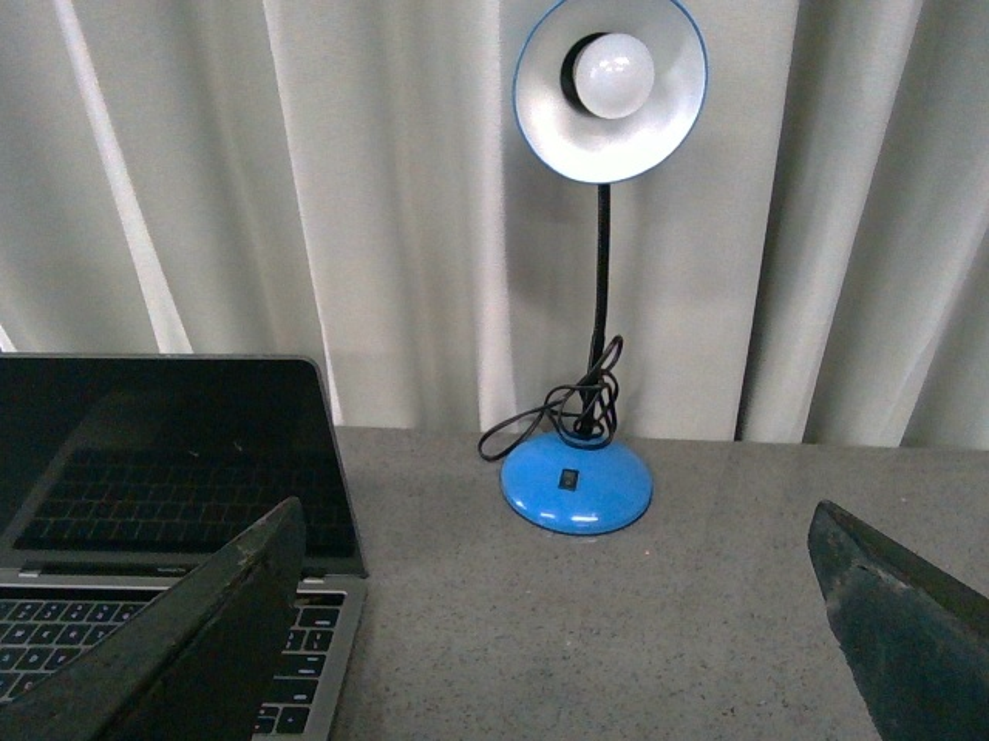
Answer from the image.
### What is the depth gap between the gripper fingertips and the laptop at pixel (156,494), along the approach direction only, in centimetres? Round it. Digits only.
25

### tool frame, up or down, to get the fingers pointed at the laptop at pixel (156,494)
down

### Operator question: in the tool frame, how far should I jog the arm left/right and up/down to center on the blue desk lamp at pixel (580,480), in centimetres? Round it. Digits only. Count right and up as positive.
[+6, -27]

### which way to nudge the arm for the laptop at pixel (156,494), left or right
left

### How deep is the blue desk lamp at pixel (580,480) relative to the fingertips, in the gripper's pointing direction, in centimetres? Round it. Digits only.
34

